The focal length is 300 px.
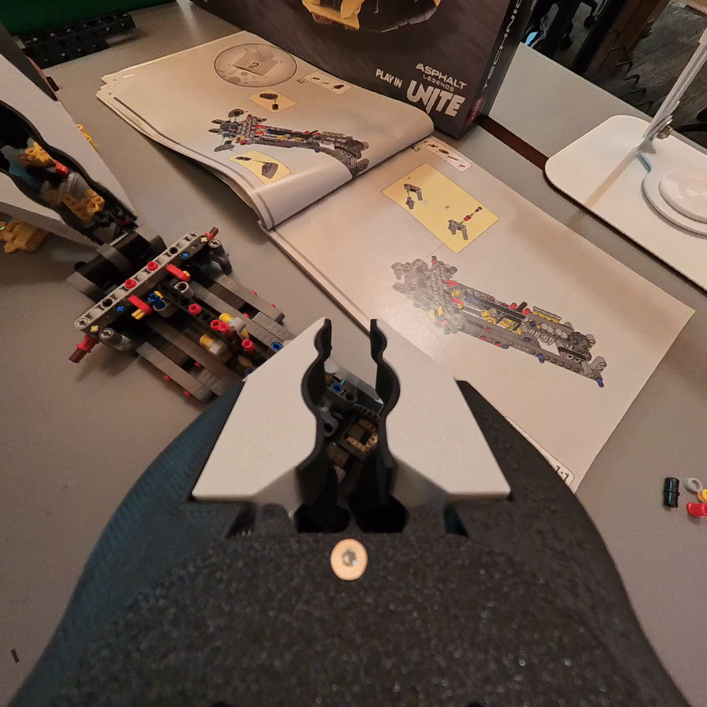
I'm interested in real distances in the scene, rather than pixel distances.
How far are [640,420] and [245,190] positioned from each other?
11.81 inches

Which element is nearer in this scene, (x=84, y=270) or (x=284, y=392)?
(x=284, y=392)

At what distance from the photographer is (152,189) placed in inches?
9.55

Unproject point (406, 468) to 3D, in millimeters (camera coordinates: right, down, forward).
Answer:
(12, 26, 68)

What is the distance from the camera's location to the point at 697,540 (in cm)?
16.3

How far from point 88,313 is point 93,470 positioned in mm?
86

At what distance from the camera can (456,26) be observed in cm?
23.1

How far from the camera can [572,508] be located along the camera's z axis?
0.199ft

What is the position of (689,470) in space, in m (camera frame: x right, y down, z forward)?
(0.201, 0.070, 0.178)

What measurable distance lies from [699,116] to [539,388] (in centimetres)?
247.8

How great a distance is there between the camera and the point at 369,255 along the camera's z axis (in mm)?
225

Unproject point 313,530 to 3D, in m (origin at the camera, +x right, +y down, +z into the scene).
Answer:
(-0.020, 0.090, 0.154)

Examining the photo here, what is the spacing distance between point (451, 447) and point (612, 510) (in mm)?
166

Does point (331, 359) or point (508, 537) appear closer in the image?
point (508, 537)

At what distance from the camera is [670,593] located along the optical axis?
0.501 ft

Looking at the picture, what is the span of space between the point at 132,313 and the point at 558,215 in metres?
0.330

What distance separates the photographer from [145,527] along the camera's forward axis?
58 millimetres

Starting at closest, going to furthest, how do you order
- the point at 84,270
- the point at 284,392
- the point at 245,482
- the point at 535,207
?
the point at 245,482, the point at 284,392, the point at 84,270, the point at 535,207

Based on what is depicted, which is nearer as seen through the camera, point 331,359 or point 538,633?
point 538,633

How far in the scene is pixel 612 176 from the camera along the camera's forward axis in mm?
277

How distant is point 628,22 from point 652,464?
240.0cm

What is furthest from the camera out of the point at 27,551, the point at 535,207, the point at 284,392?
the point at 535,207

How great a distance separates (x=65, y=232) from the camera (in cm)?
18.6
